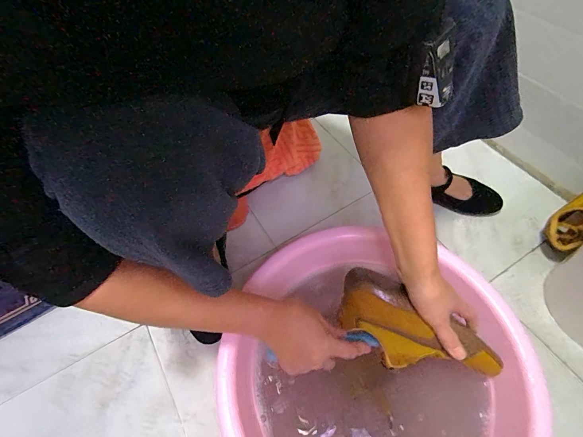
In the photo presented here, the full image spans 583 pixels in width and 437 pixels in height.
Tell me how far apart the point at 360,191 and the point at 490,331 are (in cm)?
38.9

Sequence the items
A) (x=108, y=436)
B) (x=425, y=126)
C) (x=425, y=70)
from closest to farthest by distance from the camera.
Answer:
(x=425, y=70), (x=425, y=126), (x=108, y=436)

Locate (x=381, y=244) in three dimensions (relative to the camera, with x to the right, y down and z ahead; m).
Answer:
(0.149, 0.042, 0.519)

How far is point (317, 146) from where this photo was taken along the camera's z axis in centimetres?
74.8

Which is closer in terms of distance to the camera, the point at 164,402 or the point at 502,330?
the point at 502,330

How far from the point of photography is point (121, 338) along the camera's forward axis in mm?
611

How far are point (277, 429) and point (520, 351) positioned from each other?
1.168 ft

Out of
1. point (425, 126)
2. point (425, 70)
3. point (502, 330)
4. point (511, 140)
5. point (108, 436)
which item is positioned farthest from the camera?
point (511, 140)

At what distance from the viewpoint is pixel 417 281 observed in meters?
0.379

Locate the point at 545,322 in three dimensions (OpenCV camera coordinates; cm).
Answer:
(45.8, 18.9, 56.6)

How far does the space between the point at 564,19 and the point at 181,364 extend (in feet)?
2.968

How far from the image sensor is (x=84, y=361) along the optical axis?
0.594m

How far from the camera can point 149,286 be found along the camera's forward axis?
333 millimetres

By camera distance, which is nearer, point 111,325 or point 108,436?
point 108,436

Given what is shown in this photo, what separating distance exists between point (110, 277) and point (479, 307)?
1.620ft

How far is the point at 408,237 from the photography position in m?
0.373

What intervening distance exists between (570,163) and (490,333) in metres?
0.436

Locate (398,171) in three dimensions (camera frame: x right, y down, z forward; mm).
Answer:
(120, -53, 349)

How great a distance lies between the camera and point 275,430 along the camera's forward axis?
0.456m

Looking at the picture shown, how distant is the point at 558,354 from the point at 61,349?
0.906m

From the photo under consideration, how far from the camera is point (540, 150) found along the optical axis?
26.70 inches

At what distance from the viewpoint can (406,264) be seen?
38.5cm

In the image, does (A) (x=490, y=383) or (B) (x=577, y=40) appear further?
(B) (x=577, y=40)
